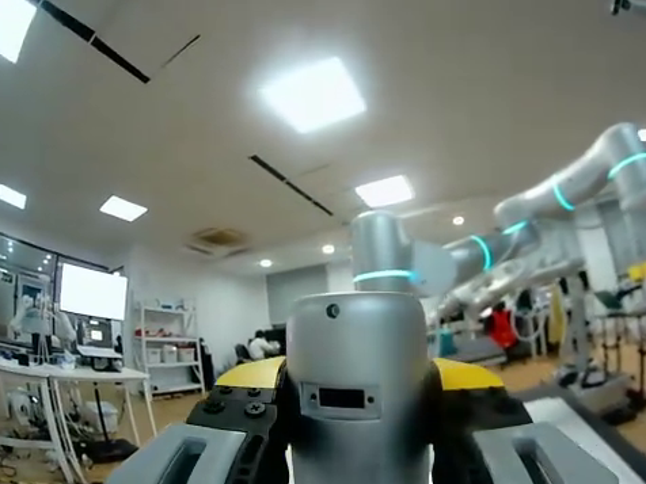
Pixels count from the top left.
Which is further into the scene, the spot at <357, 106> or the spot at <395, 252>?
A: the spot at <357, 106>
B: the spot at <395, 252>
A
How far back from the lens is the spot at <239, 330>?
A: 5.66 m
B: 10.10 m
A
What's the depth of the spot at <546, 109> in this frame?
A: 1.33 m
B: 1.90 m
B
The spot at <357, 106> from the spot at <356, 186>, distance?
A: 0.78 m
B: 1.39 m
B
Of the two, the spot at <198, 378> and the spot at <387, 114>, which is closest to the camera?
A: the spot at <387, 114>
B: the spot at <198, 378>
A
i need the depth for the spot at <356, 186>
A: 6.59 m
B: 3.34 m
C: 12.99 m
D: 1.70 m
B
